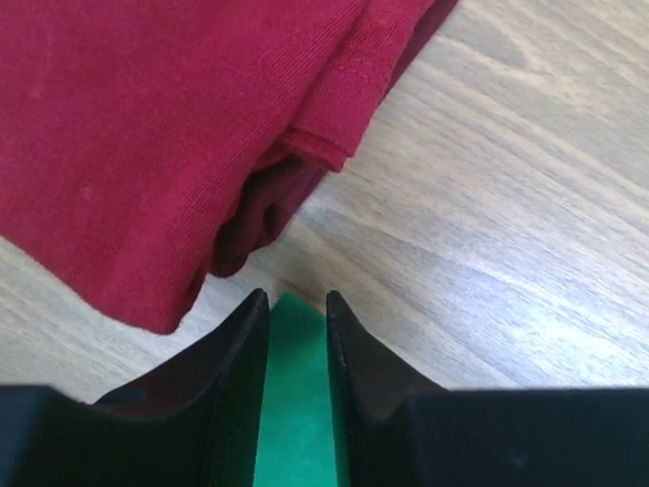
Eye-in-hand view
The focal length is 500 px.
**Question:** Checking: how far is the surface at x=555, y=144 from my camera right now? Use centimetres. Answer in a sentence.
**Answer:** Along the camera's viewing axis, the surface at x=555, y=144 is 15.3 centimetres out.

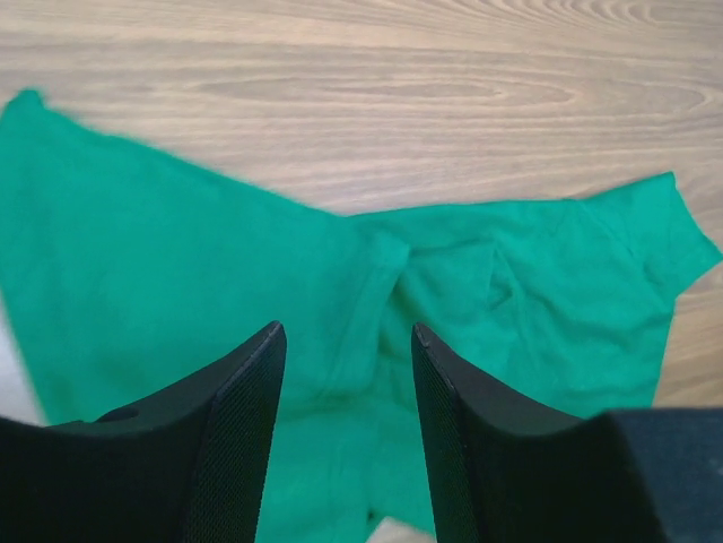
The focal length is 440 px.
**Question:** Checking: how far is the surface at x=486, y=315 from my camera right now? Use centimetres. Answer in a sentence.
**Answer:** Along the camera's viewing axis, the surface at x=486, y=315 is 29.7 centimetres out.

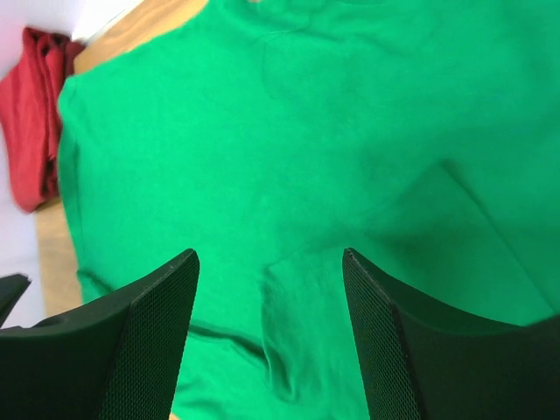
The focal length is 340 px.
**Question:** Checking: how far is the surface at x=356, y=76 from my camera right now? Use centimetres. Answer in a sentence.
**Answer:** Along the camera's viewing axis, the surface at x=356, y=76 is 18.1 centimetres out.

